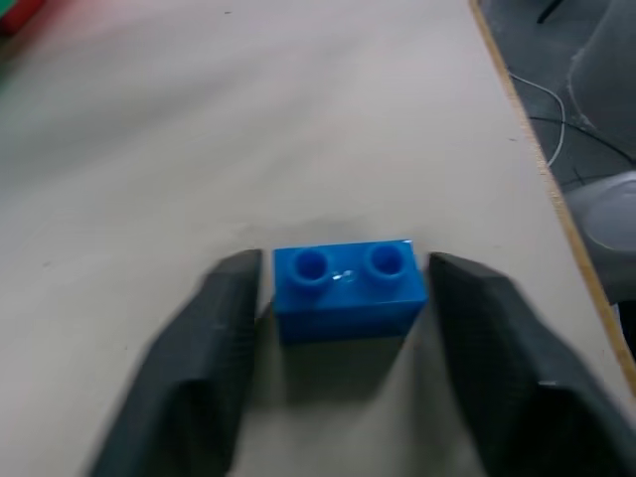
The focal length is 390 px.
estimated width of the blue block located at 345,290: 0.023 m
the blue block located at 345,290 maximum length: 0.033 m
